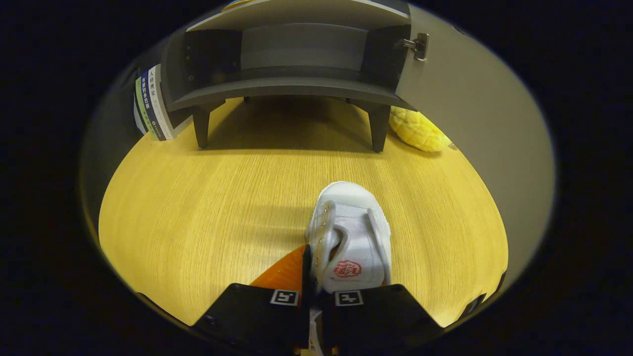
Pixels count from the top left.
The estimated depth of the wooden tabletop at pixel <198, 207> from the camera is 173 millimeters.
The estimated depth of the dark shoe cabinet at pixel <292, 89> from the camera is 152 millimeters.
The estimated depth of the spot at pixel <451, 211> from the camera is 198 millimeters.
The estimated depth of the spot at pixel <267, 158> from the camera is 241 millimeters.
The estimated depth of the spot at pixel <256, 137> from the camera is 277 millimeters.
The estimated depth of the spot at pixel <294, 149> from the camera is 259 millimeters.
